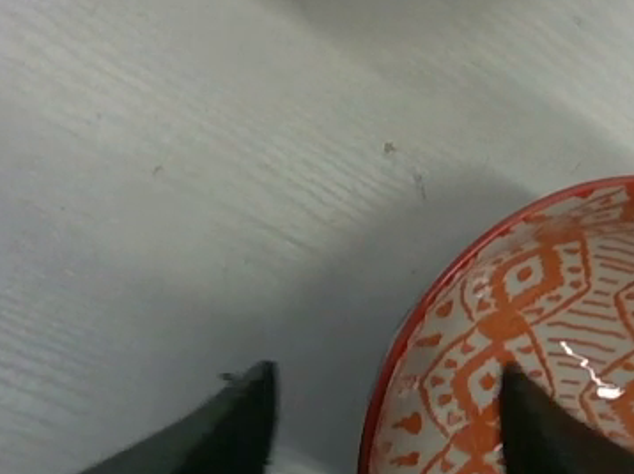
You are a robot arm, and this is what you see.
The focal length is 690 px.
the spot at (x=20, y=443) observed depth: 16.1 cm
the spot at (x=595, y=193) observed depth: 12.6 cm
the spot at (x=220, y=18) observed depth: 16.8 cm
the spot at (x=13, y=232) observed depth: 16.1 cm
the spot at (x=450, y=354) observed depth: 16.6 cm
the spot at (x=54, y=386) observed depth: 16.3 cm
